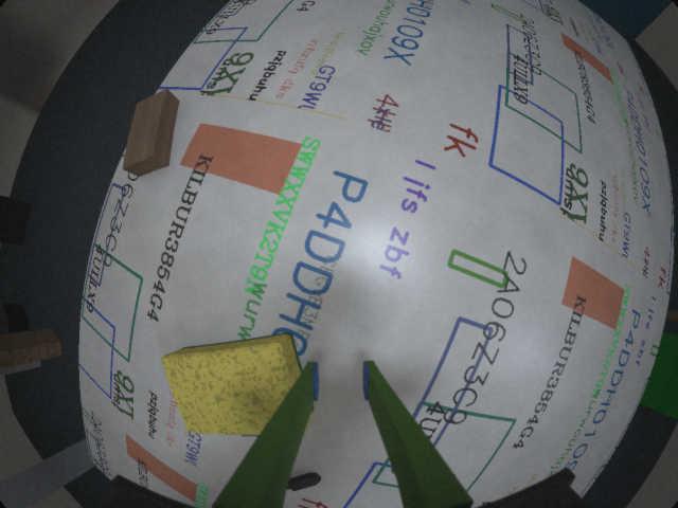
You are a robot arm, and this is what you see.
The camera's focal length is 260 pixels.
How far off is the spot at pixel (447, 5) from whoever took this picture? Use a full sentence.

Relative to the camera, the spot at pixel (447, 5) sits at a depth of 19.1cm.

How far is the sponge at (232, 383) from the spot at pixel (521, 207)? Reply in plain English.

Straight-line distance, the sponge at (232, 383) to the spot at pixel (521, 207): 24.8cm.

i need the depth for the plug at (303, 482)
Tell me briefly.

The depth at the plug at (303, 482) is 15.9cm.

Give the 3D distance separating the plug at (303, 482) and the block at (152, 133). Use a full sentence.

The distance of the plug at (303, 482) from the block at (152, 133) is about 32.7cm.

